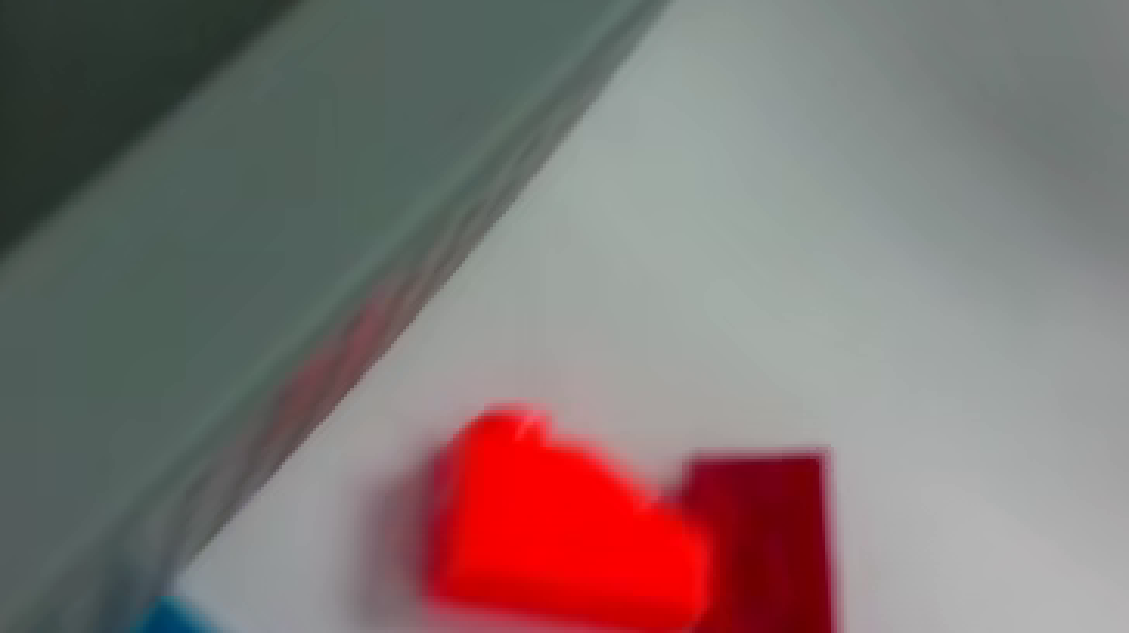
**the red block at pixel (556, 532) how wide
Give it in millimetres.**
roughly 22 millimetres

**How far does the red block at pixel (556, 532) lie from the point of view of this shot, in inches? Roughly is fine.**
Somewhere near 9 inches.

